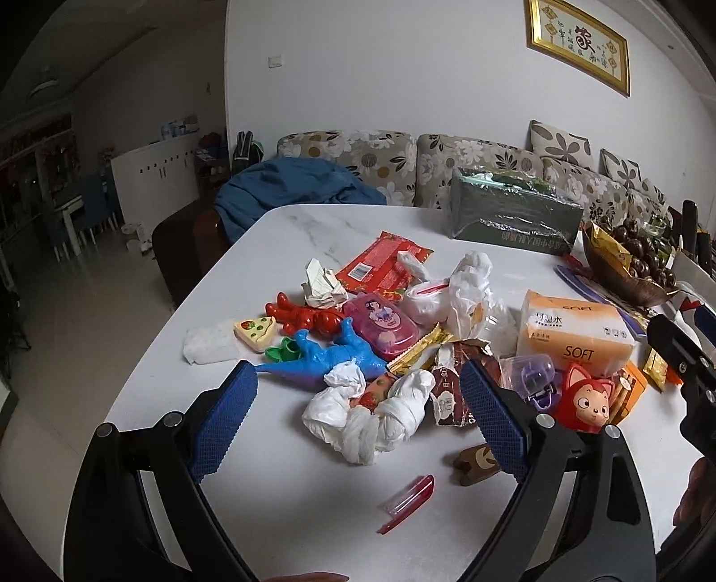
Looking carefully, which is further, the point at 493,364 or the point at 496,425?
the point at 493,364

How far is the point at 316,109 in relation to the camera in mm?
1327

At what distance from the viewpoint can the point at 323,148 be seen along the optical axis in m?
1.314

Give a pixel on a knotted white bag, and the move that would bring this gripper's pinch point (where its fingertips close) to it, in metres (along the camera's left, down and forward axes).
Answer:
(372, 417), offset (-0.007, 0.040, 0.021)

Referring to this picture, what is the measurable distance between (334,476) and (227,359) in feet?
0.457

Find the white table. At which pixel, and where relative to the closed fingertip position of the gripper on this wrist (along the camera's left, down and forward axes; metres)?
(278, 484), offset (0.053, 0.089, 0.009)

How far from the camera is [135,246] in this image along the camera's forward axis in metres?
1.979

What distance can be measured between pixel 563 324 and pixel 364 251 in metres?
0.260

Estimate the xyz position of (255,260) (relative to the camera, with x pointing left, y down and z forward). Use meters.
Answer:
(0.148, -0.044, 0.368)

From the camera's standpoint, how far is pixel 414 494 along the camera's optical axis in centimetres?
13.5

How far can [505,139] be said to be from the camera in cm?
131.0

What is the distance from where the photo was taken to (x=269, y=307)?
0.838 ft

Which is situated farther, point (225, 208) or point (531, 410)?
point (225, 208)

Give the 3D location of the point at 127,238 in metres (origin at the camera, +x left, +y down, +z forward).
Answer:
(2.341, -0.530, 1.992)

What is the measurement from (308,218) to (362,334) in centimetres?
33.2

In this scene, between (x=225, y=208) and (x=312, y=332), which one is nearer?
(x=312, y=332)

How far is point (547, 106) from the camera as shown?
3.739ft

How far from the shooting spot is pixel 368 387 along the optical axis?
187 mm

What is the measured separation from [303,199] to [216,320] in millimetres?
850
